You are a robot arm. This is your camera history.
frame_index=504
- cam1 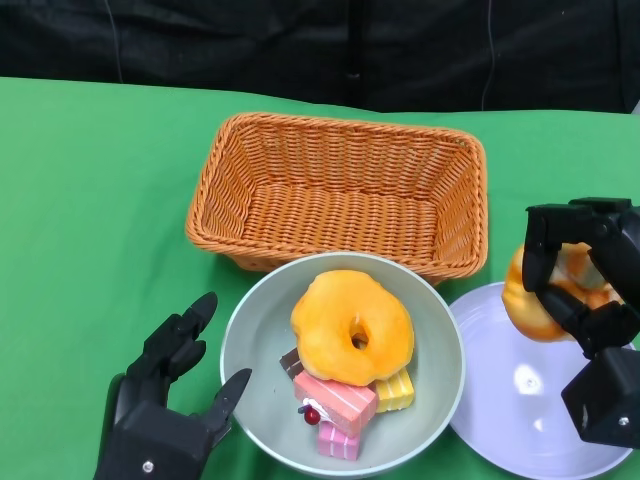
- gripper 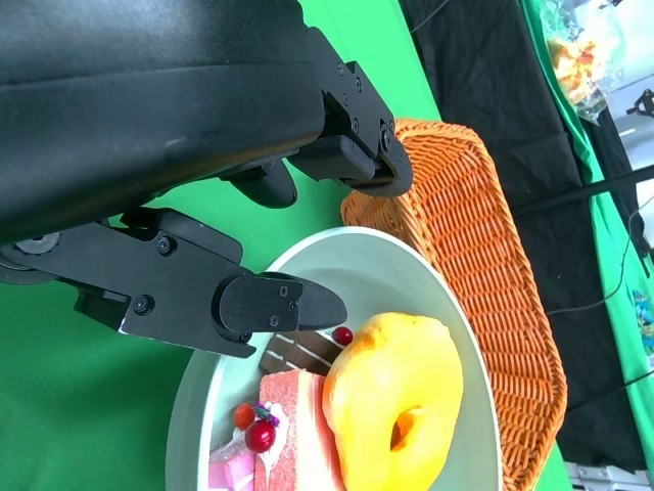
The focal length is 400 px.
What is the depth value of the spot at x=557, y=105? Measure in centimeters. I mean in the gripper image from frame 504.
About 82 centimetres
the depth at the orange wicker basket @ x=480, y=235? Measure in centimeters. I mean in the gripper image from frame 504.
About 43 centimetres
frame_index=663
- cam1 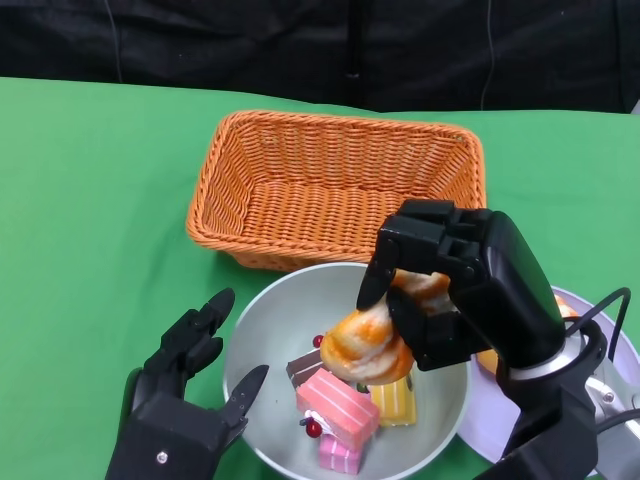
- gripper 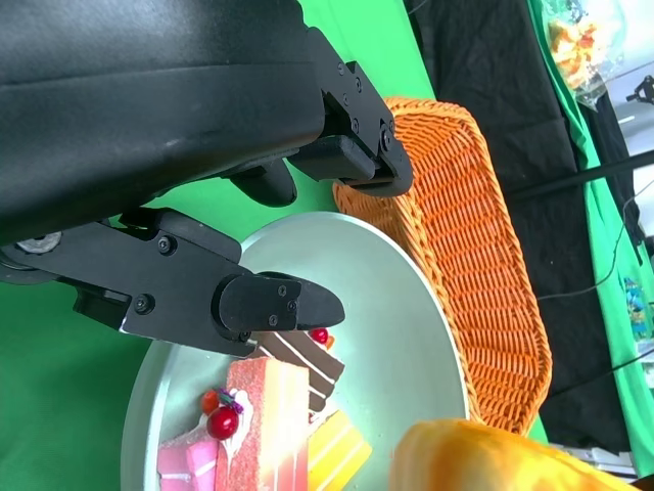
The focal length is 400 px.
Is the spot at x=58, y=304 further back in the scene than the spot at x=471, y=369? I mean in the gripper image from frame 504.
No
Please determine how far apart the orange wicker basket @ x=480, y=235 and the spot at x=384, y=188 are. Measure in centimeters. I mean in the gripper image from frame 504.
About 29 centimetres
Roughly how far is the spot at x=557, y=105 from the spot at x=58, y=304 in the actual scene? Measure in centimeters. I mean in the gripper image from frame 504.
About 93 centimetres
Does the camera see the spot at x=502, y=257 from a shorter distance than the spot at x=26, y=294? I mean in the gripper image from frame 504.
No
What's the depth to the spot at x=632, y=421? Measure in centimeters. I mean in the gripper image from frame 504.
About 84 centimetres
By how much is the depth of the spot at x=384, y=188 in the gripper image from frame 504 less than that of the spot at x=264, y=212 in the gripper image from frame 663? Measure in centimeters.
13 centimetres
